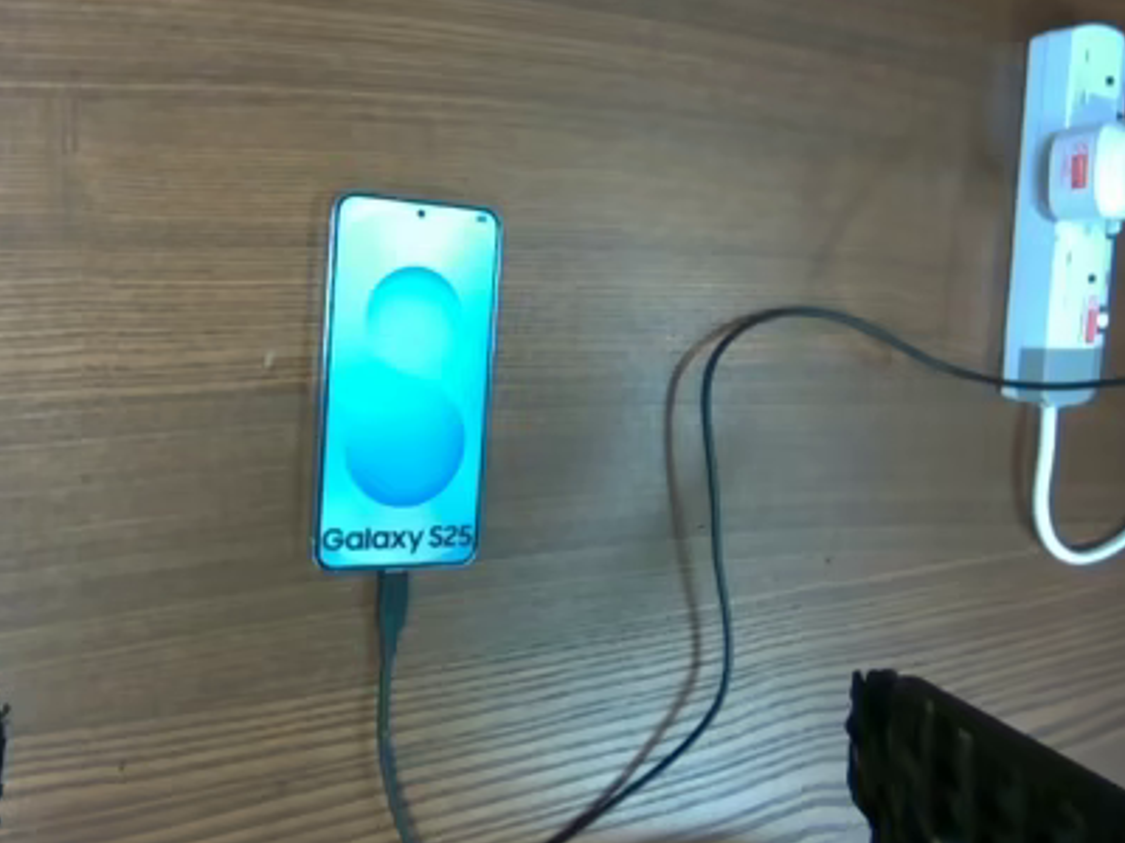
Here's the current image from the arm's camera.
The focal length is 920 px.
How far does the phone extend at its longest?
[A] 3 inches
[B] 6 inches
[C] 22 inches
[D] 11 inches
[B]
In this image, is the phone narrower than 1 inch?
[A] Yes
[B] No
[B]
How far is the phone from me, looking through this camera?
[A] 14 inches
[B] 28 inches
[A]
